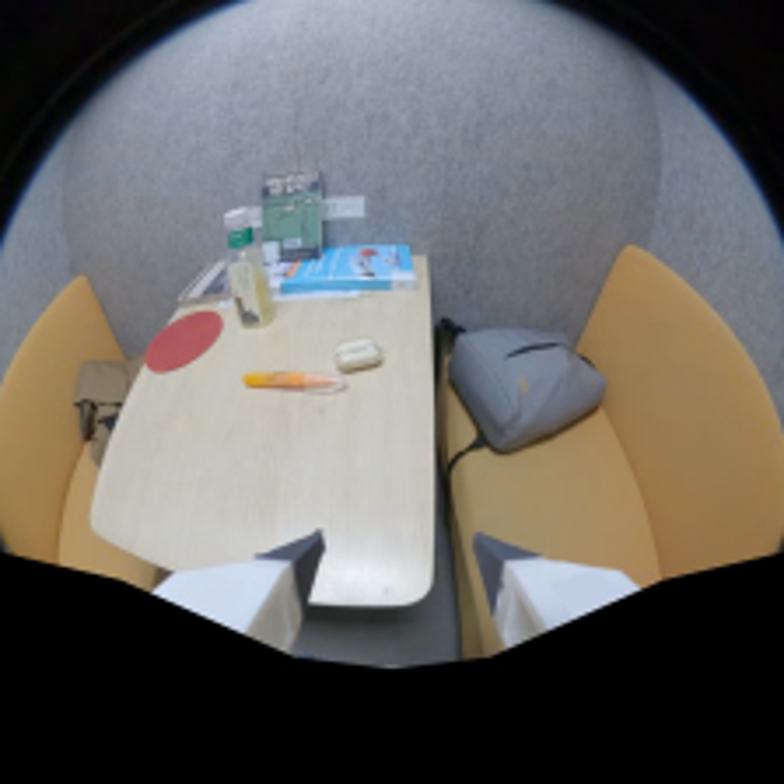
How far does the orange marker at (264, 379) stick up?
It's 0.7 inches tall.

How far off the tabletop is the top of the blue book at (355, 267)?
It reaches 1.1 inches.

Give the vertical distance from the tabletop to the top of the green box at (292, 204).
It reaches 8.2 inches.

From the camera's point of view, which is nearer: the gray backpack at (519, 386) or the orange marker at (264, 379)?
The orange marker is the nearer one.

